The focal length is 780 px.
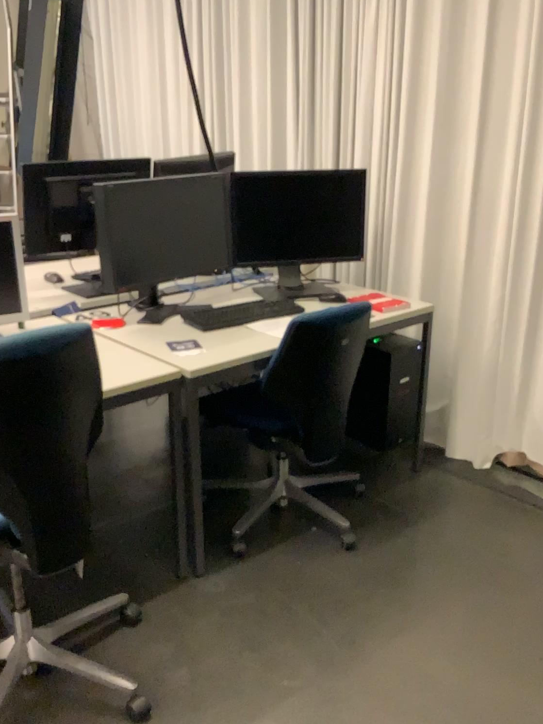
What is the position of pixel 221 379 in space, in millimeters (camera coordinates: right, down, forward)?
(-162, 57, 2555)

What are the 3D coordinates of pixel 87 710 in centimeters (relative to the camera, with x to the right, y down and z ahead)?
(-47, 90, 199)

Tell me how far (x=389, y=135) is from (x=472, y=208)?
0.51m

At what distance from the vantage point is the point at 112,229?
2695 mm

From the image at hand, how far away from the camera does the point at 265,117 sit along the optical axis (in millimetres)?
3895

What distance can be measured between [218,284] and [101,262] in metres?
0.60

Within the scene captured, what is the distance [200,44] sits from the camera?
4.15 m

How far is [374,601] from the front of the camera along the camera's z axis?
2439 mm

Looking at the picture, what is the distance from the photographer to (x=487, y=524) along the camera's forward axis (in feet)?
9.49

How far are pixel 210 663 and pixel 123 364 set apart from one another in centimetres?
89

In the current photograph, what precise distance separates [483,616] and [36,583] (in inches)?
54.5

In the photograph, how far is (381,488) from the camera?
124 inches

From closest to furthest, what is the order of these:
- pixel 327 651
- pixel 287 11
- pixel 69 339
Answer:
pixel 69 339
pixel 327 651
pixel 287 11

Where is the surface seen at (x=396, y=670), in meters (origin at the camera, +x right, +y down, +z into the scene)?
(0.35, 0.86, 2.14)

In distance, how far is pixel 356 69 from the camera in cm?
332

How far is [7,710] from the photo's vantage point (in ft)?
6.36

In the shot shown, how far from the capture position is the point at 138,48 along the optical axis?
4.71 meters

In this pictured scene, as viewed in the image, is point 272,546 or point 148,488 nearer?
point 272,546

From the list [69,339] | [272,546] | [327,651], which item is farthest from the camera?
[272,546]

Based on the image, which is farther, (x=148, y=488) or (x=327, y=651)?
(x=148, y=488)

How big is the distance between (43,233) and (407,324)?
147 cm

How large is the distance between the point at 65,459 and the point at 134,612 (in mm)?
807

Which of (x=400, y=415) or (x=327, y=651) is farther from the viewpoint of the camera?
(x=400, y=415)
